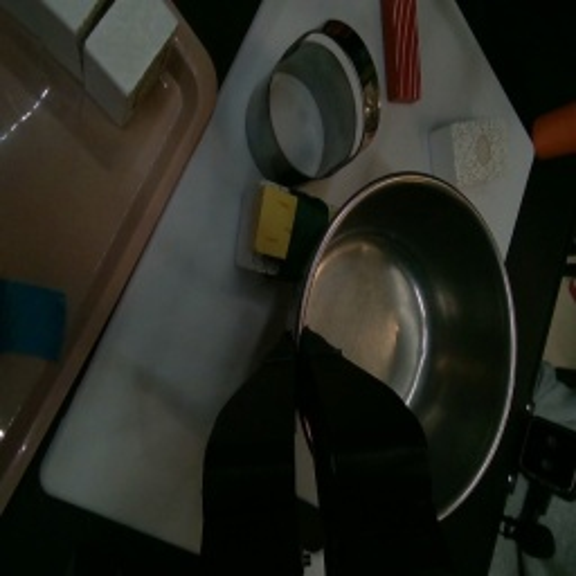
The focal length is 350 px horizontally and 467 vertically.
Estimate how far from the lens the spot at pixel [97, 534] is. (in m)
Around 0.178 meters
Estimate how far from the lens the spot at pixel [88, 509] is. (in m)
Around 0.174 meters
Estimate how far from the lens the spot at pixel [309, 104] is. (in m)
Around 0.221 meters
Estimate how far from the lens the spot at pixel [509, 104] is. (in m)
Around 0.320 meters
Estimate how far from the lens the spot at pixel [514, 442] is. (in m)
Around 0.347 meters
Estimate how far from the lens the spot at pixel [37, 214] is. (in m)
Around 0.160 meters
